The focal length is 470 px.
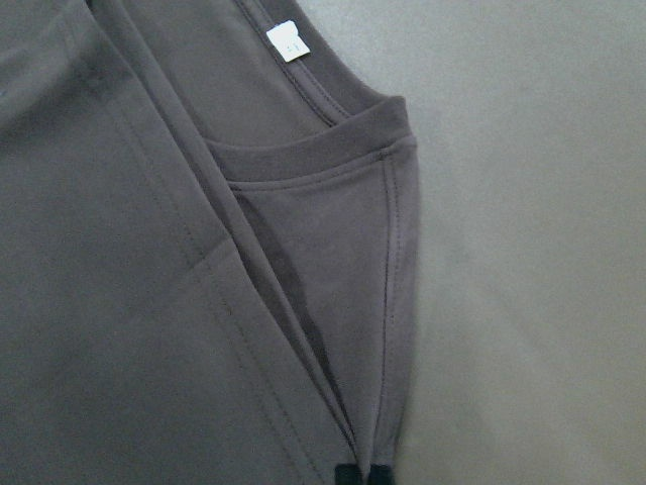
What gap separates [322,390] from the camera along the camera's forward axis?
0.17 metres

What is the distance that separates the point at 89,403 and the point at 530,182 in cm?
20.0

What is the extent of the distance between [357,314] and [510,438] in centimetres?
6.9

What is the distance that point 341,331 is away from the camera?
179 millimetres

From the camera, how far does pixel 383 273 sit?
0.596 ft

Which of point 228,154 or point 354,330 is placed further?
point 228,154

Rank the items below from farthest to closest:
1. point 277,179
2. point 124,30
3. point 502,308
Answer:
point 124,30
point 277,179
point 502,308

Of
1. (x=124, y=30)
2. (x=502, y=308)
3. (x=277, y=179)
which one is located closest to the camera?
(x=502, y=308)

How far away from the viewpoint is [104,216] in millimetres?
213

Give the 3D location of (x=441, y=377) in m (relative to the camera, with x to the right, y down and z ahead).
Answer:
(0.043, 0.050, 0.172)

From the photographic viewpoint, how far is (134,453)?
0.597 ft

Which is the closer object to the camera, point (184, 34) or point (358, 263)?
point (358, 263)

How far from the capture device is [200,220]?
0.20 m

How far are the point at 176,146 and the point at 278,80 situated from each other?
2.14 inches

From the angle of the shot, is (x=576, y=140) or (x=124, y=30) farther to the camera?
(x=124, y=30)

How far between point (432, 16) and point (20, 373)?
0.23m

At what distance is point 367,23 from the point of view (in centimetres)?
20.8

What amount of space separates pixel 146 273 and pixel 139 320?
0.02 m

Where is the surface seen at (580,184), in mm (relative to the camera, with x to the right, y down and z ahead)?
(101, -22, 183)

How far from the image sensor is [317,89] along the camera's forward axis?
203mm

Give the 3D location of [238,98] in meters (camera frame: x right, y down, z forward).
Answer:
(-0.038, -0.064, 0.210)

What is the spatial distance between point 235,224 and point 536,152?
0.13 m

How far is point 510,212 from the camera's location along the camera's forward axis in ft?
0.60
